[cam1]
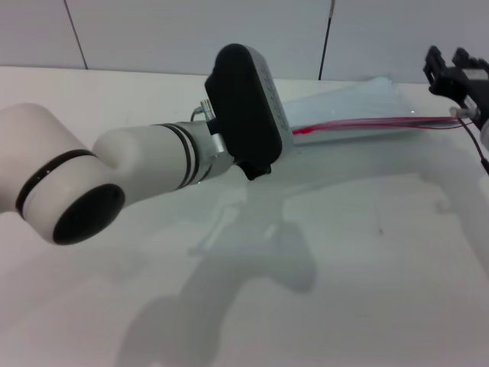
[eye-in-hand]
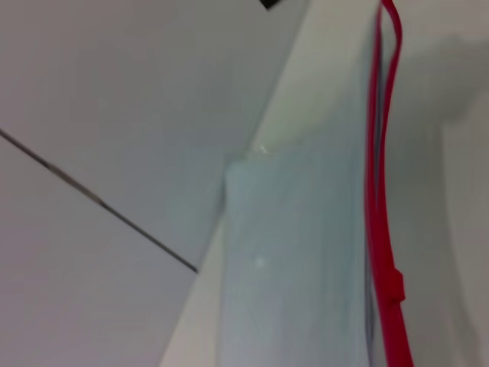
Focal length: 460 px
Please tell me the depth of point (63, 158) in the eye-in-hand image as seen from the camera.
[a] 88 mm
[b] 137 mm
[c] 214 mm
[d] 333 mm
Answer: d
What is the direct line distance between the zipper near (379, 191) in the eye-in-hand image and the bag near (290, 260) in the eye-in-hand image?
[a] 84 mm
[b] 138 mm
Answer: a
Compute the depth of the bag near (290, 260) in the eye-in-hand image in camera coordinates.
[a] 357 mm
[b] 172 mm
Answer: a
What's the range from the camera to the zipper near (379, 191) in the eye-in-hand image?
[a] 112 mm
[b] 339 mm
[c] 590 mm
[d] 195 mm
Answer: b
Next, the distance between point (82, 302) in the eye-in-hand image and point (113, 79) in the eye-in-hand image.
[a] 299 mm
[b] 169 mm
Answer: b
